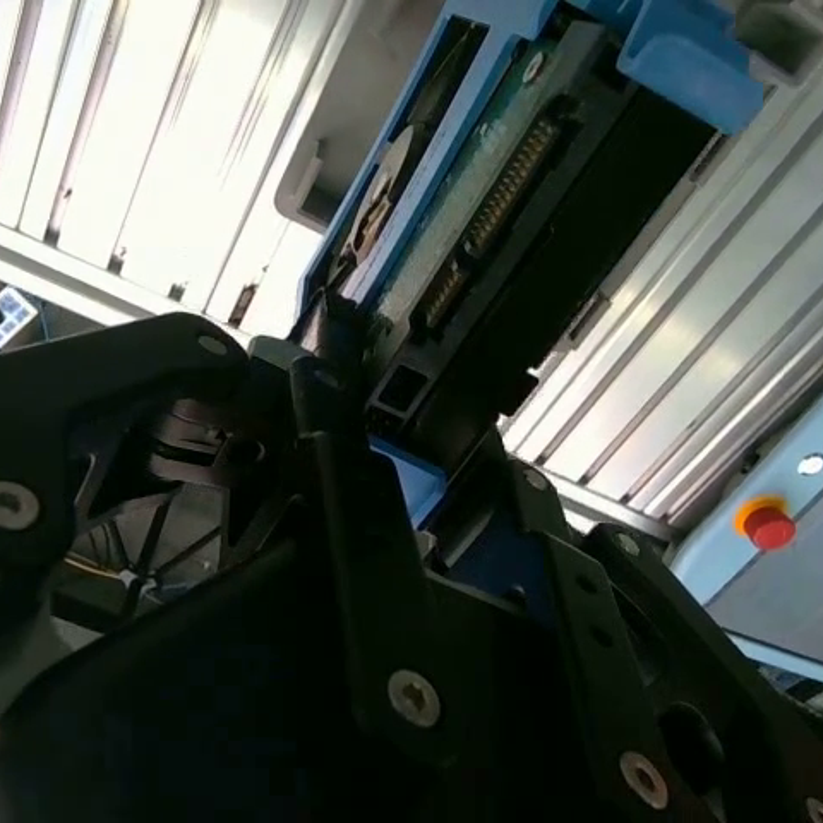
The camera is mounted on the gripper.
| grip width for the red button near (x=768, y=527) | 3.0 cm |
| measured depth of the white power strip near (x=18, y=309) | 131.6 cm |
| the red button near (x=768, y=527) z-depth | 45.4 cm |
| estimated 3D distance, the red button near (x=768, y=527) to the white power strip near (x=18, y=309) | 129.3 cm |
